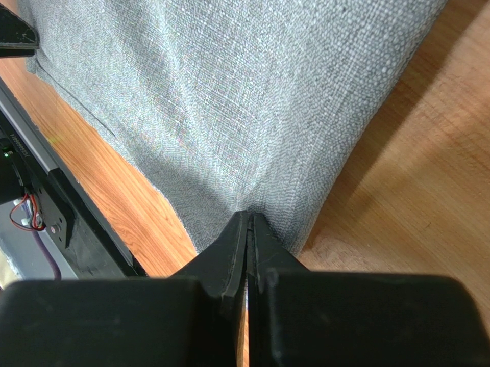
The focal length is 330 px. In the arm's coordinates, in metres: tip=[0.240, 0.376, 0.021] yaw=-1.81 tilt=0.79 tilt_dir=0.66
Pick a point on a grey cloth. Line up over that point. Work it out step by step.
Grey cloth: at (229, 89)
Going straight down, the gripper lands at: (255, 213)
Gap right in the image ≈ -0.011 m
Gap up in the image ≈ 0.056 m
Image right, in the arm's axes = (cos(yaw), sin(yaw)) = (cos(-1.81), sin(-1.81)) = (-0.237, -0.972)
Image up, in the arm's axes = (-sin(yaw), cos(yaw)) = (0.972, -0.237)
Move = gap right × image right + gap up × image up = -0.011 × (-0.237, -0.972) + 0.056 × (0.972, -0.237) = (0.057, -0.003) m
Target = tip + move = (0.240, 0.376) + (0.057, -0.003) = (0.297, 0.373) m
Length of the move = √(0.057² + (-0.003)²) = 0.057 m
Lined up already (within 0.02 m)? 0.057 ≥ 0.02, so no
